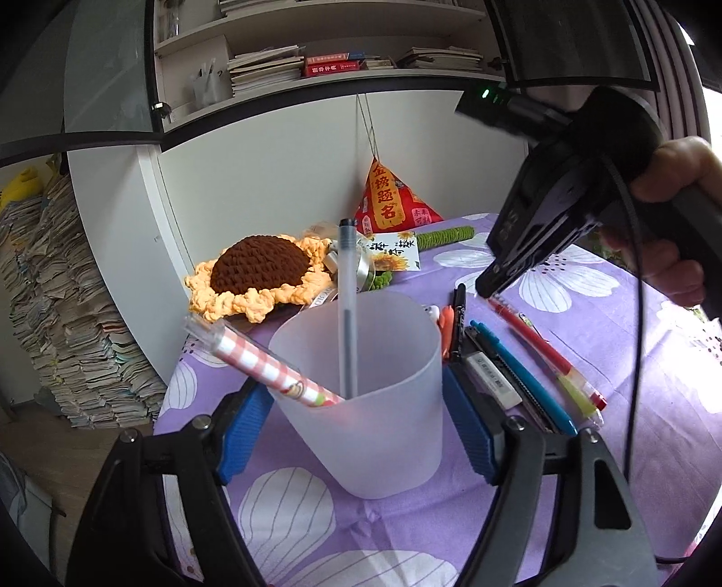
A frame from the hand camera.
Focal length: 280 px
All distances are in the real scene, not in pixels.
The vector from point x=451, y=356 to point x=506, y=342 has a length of 0.055 meters.
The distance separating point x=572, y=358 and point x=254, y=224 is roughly 0.643 meters.
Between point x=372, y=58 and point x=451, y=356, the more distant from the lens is point x=372, y=58.
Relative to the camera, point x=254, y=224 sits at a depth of 0.603 meters.
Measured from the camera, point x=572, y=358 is 0.176 meters away.
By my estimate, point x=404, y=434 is 0.100 meters from the camera.
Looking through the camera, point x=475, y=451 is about 0.074 meters away.
